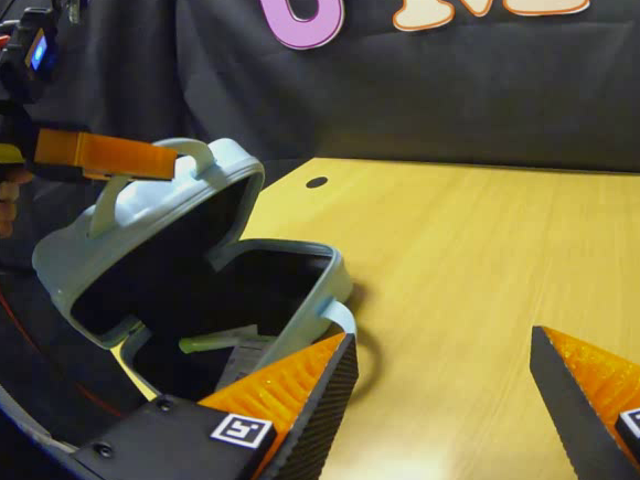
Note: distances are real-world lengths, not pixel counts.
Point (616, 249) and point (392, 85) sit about 0.573 meters from each other.
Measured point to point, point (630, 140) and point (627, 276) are 0.348 meters apart.
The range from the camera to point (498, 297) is 0.400 meters.
